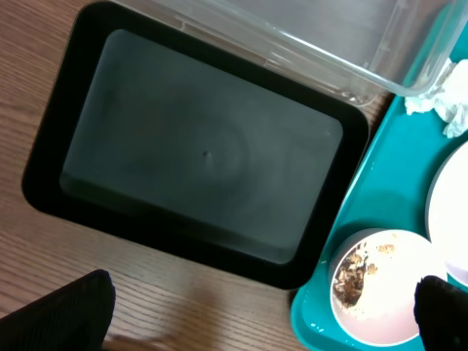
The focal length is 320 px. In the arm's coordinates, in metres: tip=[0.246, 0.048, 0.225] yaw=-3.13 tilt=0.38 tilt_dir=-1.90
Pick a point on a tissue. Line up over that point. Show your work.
Tissue: at (454, 97)
Where the gripper would land: (235, 186)
Error right in the image ≈ 0.215 m
Error up in the image ≈ 0.094 m
Image right, in the arm's axes = (cos(yaw), sin(yaw)) = (cos(-3.13), sin(-3.13)) = (-1.000, -0.012)
Image up, in the arm's axes = (-sin(yaw), cos(yaw)) = (0.012, -1.000)
Move = error right × image right + error up × image up = 0.215 × (-1.000, -0.012) + 0.094 × (0.012, -1.000) = (-0.214, -0.097) m
Goal = tip + move = (0.246, 0.048) + (-0.214, -0.097) = (0.032, -0.049) m
Length of the move = √((-0.214)² + (-0.097)²) = 0.235 m
Lined up already (within 0.02 m)? 0.235 ≥ 0.02, so no
